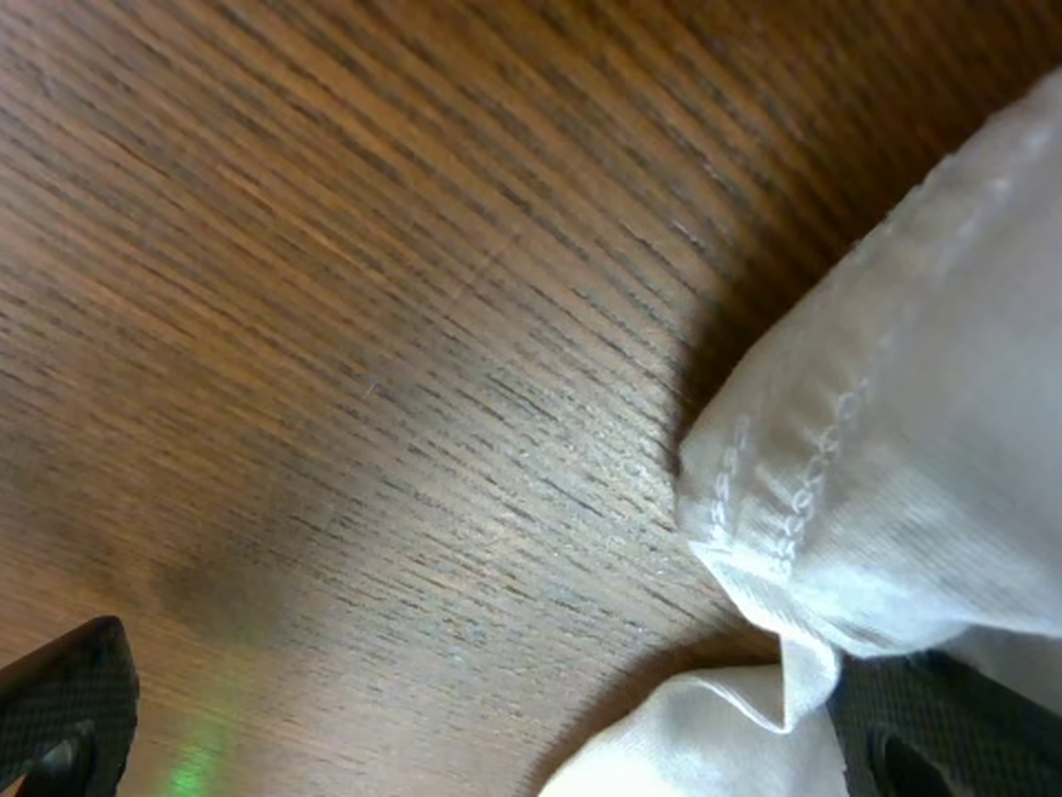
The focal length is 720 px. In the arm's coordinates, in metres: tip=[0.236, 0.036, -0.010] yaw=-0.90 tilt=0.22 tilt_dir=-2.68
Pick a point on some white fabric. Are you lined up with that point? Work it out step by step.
White fabric: at (934, 490)
Going straight down, the gripper lands at: (481, 619)
Error right in the picture ≈ 0.043 m
Error up in the picture ≈ 0.037 m
Picture right, in the arm's axes = (cos(yaw), sin(yaw)) = (cos(-0.90), sin(-0.90)) = (0.622, -0.783)
Picture up, in the arm's axes = (-sin(yaw), cos(yaw)) = (0.783, 0.622)
Move = error right × picture right + error up × picture up = 0.043 × (0.622, -0.783) + 0.037 × (0.783, 0.622) = (0.056, -0.011) m
Target = tip + move = (0.236, 0.036) + (0.056, -0.011) = (0.292, 0.025) m
Distance to move = √(0.056² + (-0.011)²) = 0.057 m
Lined up (within 0.02 m)? 0.057 ≥ 0.02, so no
